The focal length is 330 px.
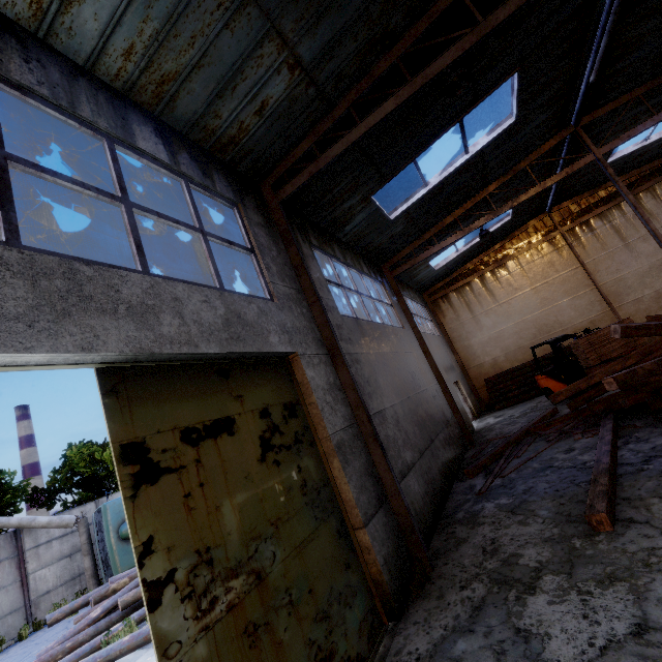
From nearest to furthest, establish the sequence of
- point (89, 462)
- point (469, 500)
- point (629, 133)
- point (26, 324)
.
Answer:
1. point (26, 324)
2. point (469, 500)
3. point (629, 133)
4. point (89, 462)

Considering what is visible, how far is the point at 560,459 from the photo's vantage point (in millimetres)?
7461

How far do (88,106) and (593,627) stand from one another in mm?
7767

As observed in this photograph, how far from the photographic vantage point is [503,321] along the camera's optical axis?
63.3 feet

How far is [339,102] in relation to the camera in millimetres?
6395

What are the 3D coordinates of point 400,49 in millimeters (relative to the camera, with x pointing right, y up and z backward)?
(1238, 4996, -5867)

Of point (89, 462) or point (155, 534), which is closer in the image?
point (155, 534)

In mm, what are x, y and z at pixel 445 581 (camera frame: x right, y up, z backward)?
(1655, -3632, -4793)

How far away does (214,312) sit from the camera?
4.12 m

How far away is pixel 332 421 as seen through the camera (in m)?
5.23

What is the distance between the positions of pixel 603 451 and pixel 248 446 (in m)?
6.74

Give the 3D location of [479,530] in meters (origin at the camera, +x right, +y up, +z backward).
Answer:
(2.62, -3.52, -5.85)

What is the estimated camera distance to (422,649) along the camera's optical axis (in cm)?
375

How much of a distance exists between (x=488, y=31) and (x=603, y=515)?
7.29 m

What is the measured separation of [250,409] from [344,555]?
7.63 feet

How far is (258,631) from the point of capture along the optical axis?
2.98m

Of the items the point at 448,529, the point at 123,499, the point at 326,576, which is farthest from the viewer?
the point at 448,529

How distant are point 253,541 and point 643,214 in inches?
544

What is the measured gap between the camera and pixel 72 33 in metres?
3.92

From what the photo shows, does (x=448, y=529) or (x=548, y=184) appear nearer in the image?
(x=448, y=529)

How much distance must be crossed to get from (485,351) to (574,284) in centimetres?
567

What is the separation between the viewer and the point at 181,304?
3.73m

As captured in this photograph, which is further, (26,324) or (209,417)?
(209,417)
